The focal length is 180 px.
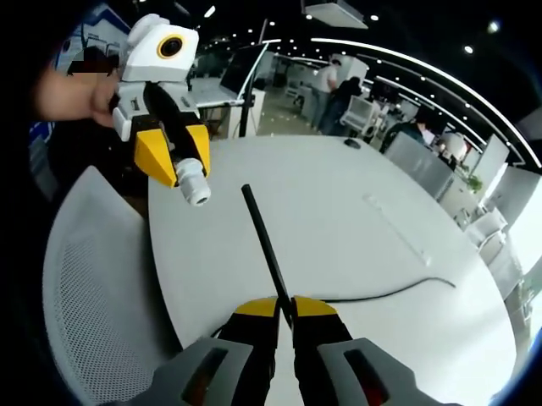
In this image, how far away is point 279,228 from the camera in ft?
1.209

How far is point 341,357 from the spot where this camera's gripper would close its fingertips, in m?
0.085

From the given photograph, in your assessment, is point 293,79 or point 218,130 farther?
point 293,79

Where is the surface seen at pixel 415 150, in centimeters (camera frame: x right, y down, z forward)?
(83.1, -36.7, 82.1)

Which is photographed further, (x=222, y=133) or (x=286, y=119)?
(x=286, y=119)

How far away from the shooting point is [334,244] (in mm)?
370

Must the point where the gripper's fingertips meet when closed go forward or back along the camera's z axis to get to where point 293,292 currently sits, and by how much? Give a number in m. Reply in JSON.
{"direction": "forward", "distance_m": 0.149}

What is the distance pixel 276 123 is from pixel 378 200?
3103mm

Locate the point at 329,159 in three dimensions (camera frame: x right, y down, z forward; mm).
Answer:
(197, -202, 678)

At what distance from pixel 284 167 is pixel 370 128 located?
2.881 meters

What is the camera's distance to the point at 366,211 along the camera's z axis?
484 mm

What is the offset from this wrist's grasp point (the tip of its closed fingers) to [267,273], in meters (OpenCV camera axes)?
(-0.025, 0.046, 0.165)

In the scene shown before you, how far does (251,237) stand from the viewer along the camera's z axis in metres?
0.338

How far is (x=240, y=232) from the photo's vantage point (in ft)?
1.118

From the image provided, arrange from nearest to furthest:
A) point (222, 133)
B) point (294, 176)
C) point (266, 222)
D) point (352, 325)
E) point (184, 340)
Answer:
point (184, 340) < point (352, 325) < point (266, 222) < point (294, 176) < point (222, 133)

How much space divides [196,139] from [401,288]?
45.7 cm

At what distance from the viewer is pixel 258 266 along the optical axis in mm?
296

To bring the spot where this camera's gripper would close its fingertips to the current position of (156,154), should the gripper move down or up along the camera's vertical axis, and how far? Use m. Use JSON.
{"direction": "up", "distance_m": 0.099}

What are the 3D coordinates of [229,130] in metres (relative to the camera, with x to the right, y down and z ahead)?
(-0.594, -0.931, 1.897)

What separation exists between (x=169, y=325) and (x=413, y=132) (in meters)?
2.890

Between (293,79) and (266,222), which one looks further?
(293,79)

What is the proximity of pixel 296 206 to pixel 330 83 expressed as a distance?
339.3 cm

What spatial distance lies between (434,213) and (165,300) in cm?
100.7

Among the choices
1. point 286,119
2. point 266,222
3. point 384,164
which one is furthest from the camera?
point 286,119

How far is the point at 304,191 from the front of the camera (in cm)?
48.0

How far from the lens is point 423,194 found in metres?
0.742

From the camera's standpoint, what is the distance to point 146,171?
10.0 cm
